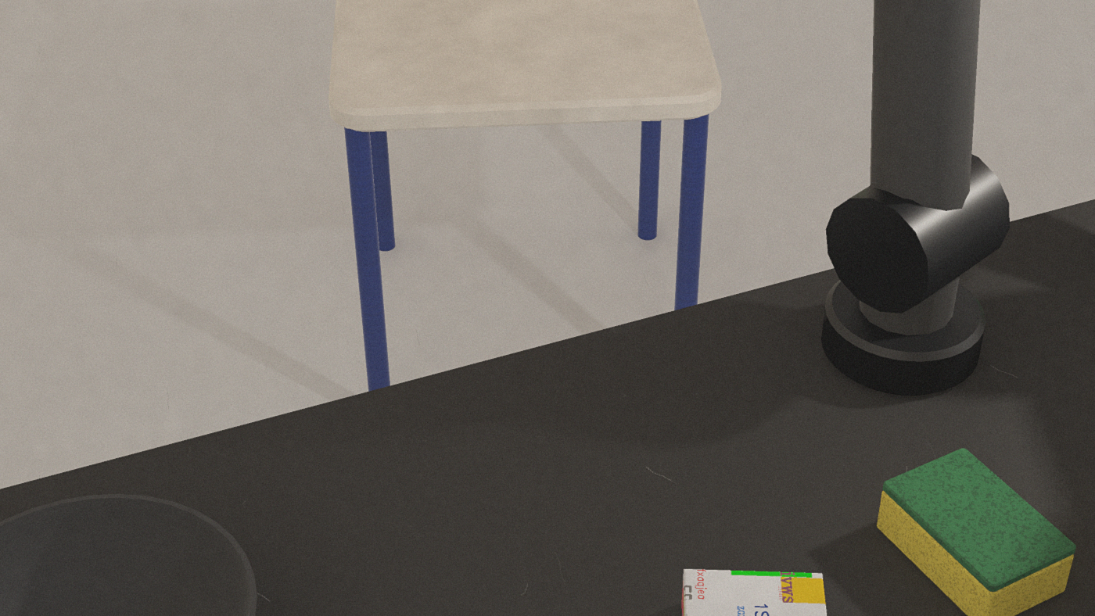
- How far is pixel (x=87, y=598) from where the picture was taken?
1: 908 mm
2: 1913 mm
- 1
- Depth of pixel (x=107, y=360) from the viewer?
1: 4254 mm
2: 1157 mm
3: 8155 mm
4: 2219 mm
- 4
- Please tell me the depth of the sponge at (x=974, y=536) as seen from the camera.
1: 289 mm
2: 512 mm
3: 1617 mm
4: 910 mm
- 4
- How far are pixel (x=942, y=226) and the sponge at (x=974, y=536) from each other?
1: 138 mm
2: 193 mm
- 2
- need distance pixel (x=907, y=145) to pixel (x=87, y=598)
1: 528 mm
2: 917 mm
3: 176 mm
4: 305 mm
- 1
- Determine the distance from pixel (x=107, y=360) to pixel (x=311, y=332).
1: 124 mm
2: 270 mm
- 2
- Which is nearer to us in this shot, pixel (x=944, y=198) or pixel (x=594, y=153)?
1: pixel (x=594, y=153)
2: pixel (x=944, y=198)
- 2
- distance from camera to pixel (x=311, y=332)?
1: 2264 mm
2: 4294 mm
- 1
